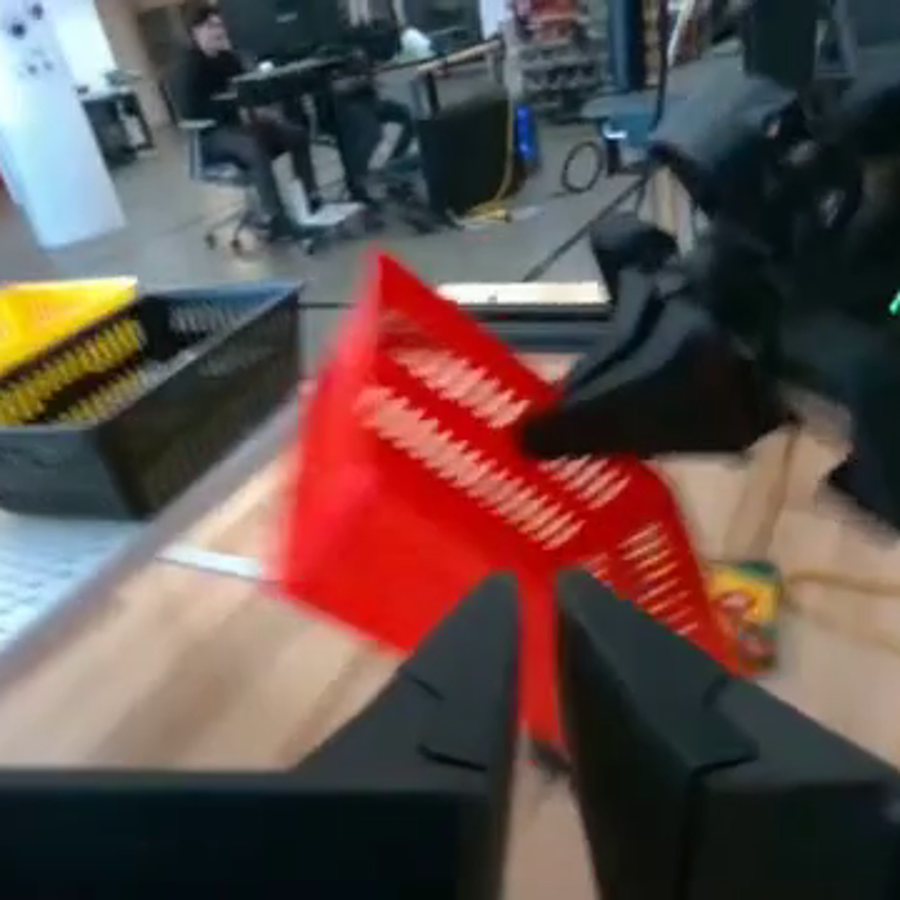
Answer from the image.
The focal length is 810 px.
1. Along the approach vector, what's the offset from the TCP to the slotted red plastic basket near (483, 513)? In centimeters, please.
17.0 centimeters
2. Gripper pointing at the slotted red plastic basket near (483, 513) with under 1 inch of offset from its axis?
no
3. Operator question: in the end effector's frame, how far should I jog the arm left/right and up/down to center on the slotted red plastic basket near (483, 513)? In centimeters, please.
left: 0.4 centimeters / down: 6.2 centimeters
